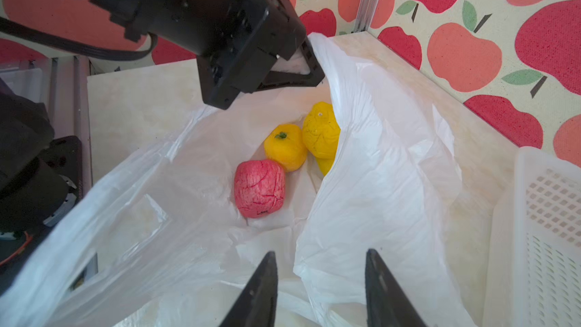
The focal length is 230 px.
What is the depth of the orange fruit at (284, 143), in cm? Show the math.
Real size ~ 6.4 cm
Edges: (270, 133), (306, 158)
Size in pixels = sqrt((306 - 270)**2 + (158 - 133)**2) = 44 px
Distance = focal length * real size / size in pixels = 230 * 6.4 / 44 = 33.5 cm
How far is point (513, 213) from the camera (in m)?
0.260
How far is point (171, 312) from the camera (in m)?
0.232
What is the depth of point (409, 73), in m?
0.634
